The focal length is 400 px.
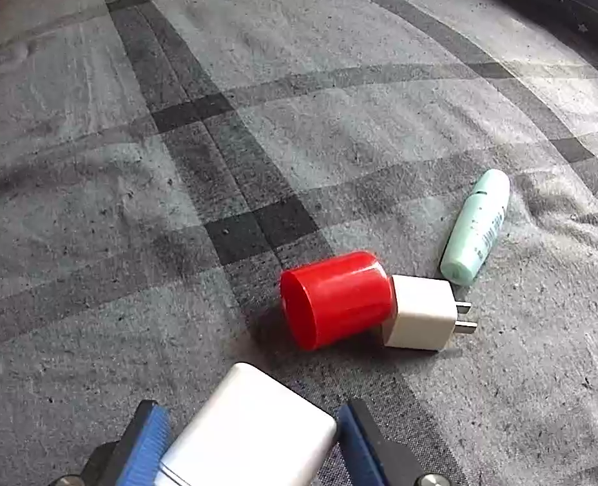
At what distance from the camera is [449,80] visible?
1.048 ft

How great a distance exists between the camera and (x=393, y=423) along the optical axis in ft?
0.492

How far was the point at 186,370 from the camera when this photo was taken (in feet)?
0.519

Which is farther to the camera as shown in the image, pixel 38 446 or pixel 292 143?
pixel 292 143

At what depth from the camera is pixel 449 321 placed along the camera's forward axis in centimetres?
16.3

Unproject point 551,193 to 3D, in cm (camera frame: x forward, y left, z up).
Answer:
(24.9, -18.7, 4.4)

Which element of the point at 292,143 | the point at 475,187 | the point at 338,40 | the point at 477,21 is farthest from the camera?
the point at 477,21

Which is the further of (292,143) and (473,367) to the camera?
(292,143)

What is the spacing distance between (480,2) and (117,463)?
0.682 m

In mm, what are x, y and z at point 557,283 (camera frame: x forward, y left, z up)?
(200, -155, -17)

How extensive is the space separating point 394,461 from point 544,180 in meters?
0.261

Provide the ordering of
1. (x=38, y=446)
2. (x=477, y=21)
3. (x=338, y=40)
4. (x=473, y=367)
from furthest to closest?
(x=477, y=21) → (x=338, y=40) → (x=473, y=367) → (x=38, y=446)

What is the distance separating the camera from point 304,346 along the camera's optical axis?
0.166 metres

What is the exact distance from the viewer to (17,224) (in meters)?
0.199

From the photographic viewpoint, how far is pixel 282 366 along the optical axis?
0.539 ft

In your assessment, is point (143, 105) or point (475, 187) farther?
point (143, 105)

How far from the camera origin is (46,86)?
289mm

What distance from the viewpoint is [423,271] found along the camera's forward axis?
0.657ft

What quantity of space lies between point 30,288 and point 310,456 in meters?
0.168

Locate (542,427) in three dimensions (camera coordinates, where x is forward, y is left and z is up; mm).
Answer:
(145, -117, -79)

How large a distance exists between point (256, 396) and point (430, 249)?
5.34 inches

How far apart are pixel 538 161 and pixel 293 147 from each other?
194mm

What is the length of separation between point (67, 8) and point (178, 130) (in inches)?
15.54
